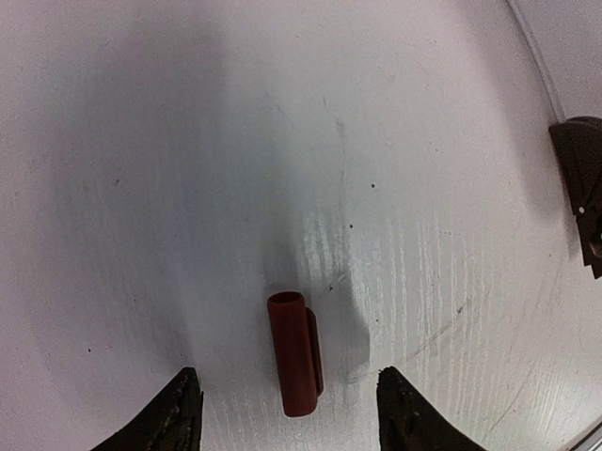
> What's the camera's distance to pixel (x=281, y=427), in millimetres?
104 millimetres.
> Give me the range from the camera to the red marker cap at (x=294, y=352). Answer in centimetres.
9.3 centimetres.
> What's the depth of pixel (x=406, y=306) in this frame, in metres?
0.105 metres.
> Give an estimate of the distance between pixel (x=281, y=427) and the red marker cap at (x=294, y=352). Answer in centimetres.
4.0 centimetres.
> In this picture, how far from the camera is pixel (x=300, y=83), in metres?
0.091 metres.
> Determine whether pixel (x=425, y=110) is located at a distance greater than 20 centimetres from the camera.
No.
